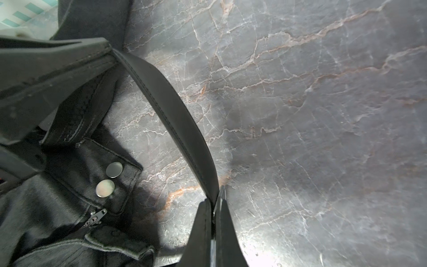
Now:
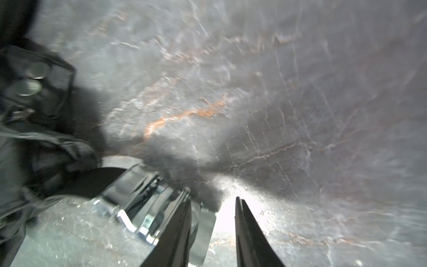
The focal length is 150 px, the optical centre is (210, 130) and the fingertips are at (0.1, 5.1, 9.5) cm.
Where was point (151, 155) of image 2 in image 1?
[171, 221]
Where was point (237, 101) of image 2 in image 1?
[240, 175]
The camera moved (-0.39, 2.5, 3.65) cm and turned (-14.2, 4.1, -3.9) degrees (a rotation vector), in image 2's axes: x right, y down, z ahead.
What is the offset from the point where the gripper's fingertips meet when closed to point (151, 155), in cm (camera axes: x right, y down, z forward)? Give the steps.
Same point in image 1: (171, 221)
Lens distortion: small, but non-square pixels can throw off triangulation
Depth ≈ 14.1 cm
Right of the camera ≈ -5.6 cm
Down from the camera ≈ 2.2 cm
From the fingertips = (right, down, depth) − fingertips = (-5.6, 2.2, 14.1) − (0.1, 5.1, 9.5) = (-5.7, -2.9, 4.6) cm
Would closing now pinch that exact spot? no
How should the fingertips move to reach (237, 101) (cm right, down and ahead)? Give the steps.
Same point in image 1: (240, 175)
Lens distortion: small, but non-square pixels can throw off triangulation
Depth ≈ 11.0 cm
Right of the camera = (x − centre x) × depth / focal length = (237 − 210) × 11.0 / 150 = 2.0 cm
Down from the camera = (y − centre y) × depth / focal length = (101 − 130) × 11.0 / 150 = -2.1 cm
From the fingertips = (right, down, depth) − fingertips = (2.0, -2.1, 11.0) − (0.1, 5.1, 9.5) = (1.9, -7.2, 1.5) cm
Would closing now pinch that exact spot? no
